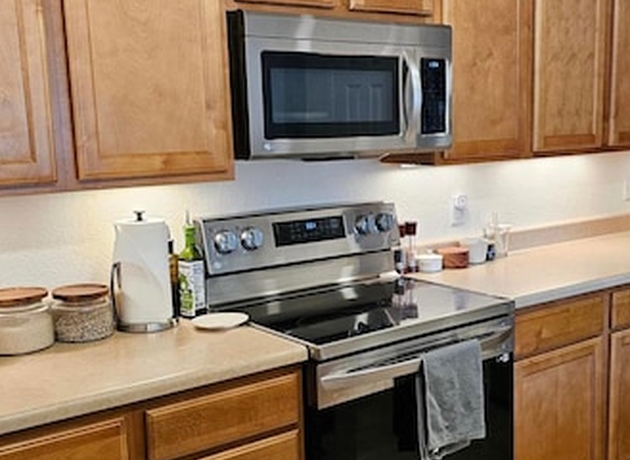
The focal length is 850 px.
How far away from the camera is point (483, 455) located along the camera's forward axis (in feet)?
8.40

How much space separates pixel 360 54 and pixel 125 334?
106 cm

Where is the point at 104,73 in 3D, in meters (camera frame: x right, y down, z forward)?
(-0.52, -0.39, 2.22)

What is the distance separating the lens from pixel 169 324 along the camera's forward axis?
2.43 meters

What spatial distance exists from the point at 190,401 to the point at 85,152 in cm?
68

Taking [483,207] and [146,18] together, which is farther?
[483,207]

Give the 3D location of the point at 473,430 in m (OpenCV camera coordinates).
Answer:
(0.47, 0.59, 2.45)

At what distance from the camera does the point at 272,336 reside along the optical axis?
2308mm

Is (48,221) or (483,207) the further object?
(483,207)

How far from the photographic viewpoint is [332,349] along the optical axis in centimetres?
219

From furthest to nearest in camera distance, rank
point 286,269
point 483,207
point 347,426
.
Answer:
point 483,207
point 286,269
point 347,426

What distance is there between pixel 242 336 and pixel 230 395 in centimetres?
26

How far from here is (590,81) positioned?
10.9 ft

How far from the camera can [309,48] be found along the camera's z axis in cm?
248

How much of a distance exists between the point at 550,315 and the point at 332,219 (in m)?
0.80

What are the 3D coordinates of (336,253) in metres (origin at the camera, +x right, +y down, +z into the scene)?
(0.07, 0.08, 2.88)

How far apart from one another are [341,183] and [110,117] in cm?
97

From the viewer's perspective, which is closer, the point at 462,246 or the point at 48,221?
the point at 48,221

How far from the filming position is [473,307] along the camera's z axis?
8.17 feet

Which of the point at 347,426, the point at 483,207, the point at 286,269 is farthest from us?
the point at 483,207

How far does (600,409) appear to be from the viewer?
9.87 ft

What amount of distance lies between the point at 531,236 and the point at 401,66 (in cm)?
120

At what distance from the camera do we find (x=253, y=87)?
2.40 m
